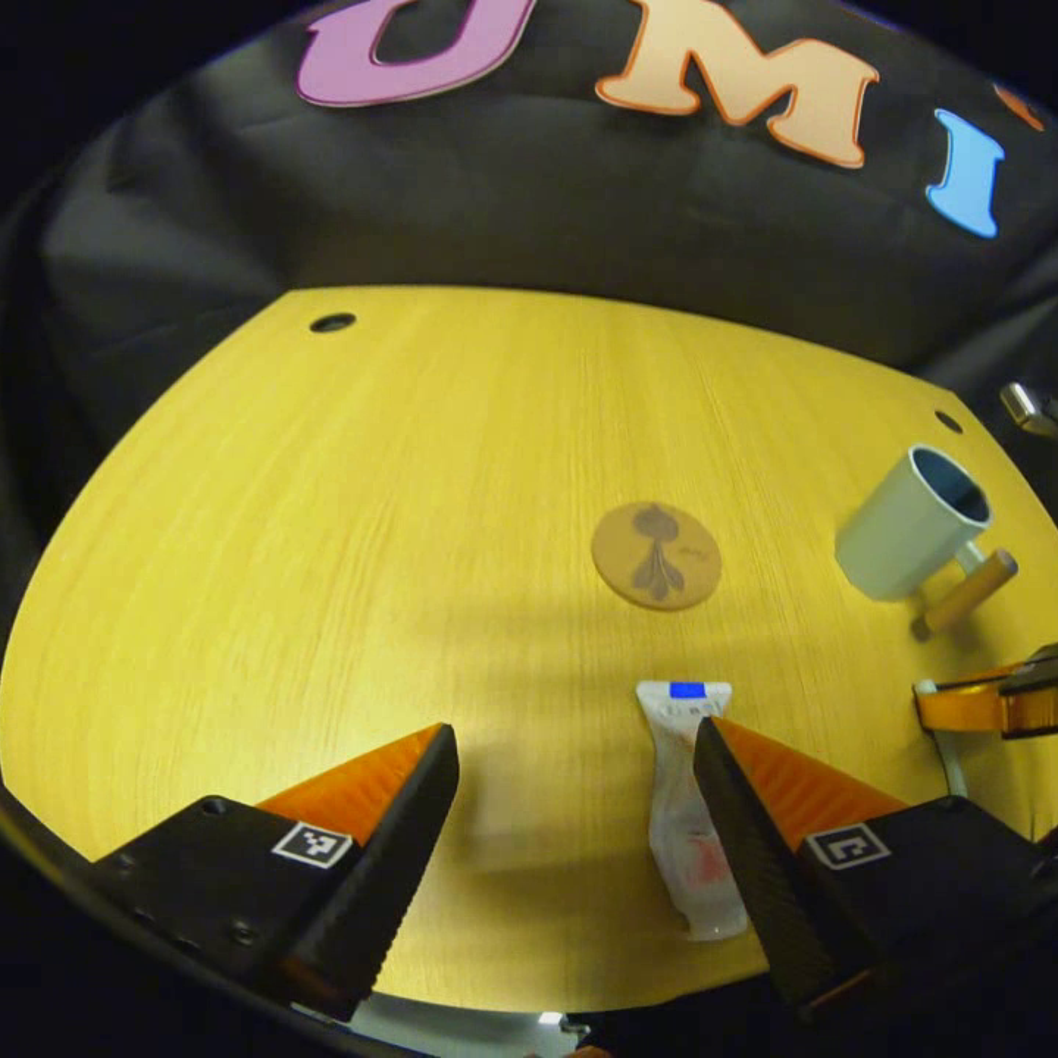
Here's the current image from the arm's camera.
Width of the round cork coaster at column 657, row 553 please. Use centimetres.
8.0 cm
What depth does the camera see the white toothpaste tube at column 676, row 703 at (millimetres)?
202 mm
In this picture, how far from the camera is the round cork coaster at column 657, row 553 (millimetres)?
280 mm
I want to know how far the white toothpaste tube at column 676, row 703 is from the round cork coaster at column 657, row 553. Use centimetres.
10.9 cm
